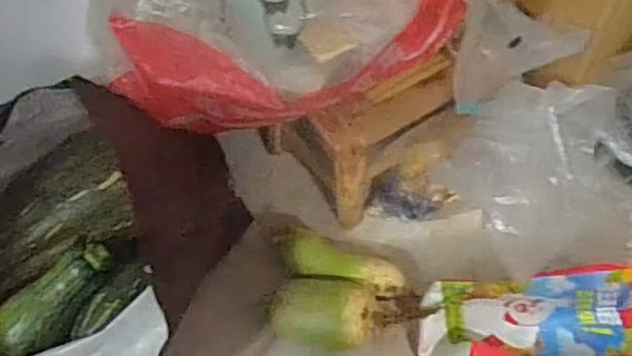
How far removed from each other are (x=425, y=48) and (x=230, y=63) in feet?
0.744

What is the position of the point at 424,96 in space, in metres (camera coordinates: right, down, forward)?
(0.140, -0.106, 0.839)

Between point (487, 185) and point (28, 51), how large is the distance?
62.7 centimetres

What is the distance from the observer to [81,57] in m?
0.905

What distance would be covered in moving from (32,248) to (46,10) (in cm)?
31.4

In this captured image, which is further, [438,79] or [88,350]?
[438,79]

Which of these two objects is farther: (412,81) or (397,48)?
(412,81)

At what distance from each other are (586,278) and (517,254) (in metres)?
0.126

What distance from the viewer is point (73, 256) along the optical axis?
0.774m

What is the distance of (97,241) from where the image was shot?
2.595 ft

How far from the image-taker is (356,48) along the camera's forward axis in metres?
0.673

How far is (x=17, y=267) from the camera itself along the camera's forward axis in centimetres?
79.5

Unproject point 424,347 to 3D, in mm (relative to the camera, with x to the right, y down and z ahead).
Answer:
(135, 211, 807)

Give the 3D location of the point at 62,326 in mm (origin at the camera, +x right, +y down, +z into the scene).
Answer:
(-307, 180, 787)

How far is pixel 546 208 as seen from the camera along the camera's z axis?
2.267ft

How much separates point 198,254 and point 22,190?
0.272 m

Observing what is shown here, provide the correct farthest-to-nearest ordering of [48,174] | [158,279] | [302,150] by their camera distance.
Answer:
[302,150] → [48,174] → [158,279]

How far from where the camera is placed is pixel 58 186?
810 mm

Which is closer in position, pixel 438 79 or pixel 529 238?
pixel 529 238

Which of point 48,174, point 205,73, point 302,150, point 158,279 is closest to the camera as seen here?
point 158,279

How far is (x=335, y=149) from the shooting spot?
2.583 ft

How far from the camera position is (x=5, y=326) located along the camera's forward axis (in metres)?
0.763

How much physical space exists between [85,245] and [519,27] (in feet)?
2.003
